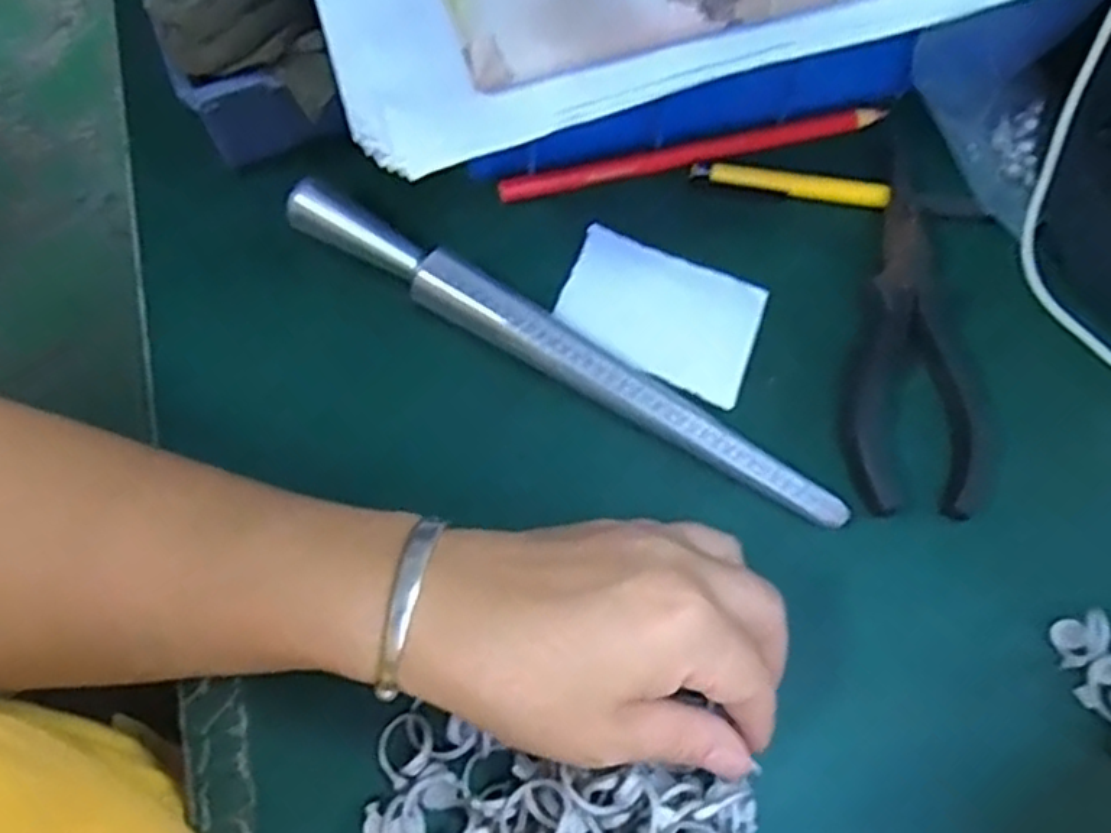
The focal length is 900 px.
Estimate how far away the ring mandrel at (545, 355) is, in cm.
34.3
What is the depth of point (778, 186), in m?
0.372
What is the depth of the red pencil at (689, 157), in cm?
37.8
